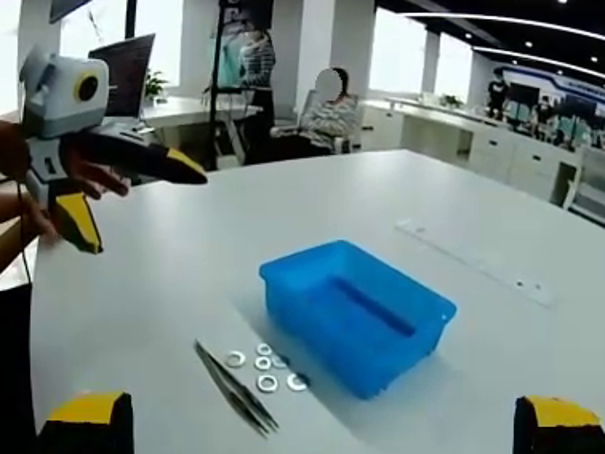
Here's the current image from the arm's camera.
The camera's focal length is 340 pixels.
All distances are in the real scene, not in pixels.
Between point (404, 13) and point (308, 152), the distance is 4.08 m.
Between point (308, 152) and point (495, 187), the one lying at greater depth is point (308, 152).
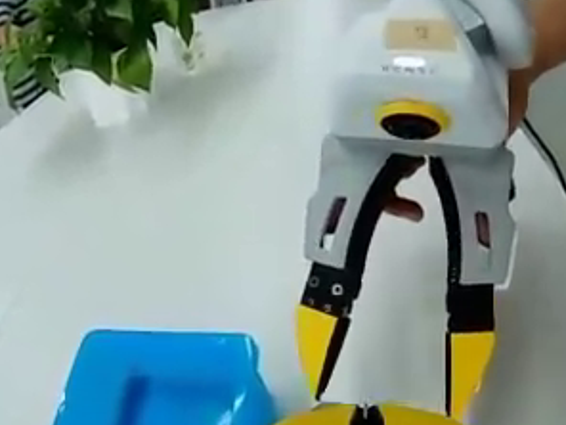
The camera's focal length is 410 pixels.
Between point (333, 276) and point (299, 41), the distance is 0.83 m.
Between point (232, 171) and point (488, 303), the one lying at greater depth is point (232, 171).
